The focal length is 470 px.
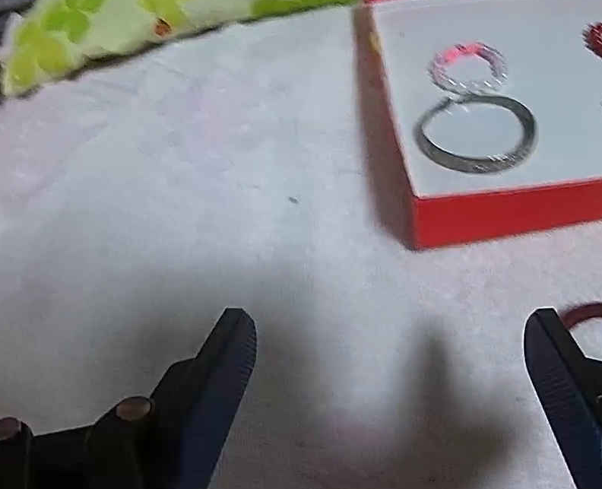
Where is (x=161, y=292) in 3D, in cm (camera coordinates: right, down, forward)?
(-6.9, 2.4, 22.1)

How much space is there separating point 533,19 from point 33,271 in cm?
39.4

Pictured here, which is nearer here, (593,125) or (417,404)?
(417,404)

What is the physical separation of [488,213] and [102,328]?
0.187m

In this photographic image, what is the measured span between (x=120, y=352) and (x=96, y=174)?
14.4 cm

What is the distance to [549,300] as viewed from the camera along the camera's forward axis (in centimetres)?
17.0

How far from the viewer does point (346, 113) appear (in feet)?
0.908

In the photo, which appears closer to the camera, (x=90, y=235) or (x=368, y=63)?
(x=90, y=235)

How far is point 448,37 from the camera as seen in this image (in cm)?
30.0

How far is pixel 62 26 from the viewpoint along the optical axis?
1.329 feet

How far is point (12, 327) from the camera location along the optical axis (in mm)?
230

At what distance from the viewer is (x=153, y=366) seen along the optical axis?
0.196m

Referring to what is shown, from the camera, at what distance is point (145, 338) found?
0.676ft

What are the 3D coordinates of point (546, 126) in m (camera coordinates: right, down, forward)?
(0.133, -0.063, 0.223)

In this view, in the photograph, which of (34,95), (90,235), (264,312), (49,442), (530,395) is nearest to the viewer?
(49,442)

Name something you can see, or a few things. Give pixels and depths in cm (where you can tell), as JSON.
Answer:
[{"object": "pink clear bracelet", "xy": [466, 65]}, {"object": "red shallow box", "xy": [539, 211], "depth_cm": 17.7}, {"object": "silver bangle", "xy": [475, 135]}]

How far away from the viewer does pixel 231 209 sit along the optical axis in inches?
9.67

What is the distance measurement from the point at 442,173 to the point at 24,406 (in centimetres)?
24.3
